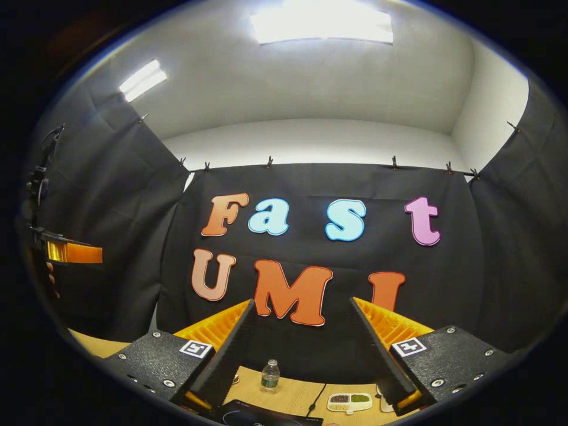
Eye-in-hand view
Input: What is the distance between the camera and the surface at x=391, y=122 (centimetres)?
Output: 188.4 centimetres.
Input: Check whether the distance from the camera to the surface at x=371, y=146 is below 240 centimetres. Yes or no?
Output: Yes.
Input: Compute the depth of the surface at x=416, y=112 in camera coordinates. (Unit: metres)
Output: 1.545 metres.
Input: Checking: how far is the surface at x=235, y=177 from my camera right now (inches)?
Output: 44.8 inches.
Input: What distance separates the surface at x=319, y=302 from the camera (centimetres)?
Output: 66.2 centimetres.
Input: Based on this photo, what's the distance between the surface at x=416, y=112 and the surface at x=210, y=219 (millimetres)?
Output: 2511 millimetres.
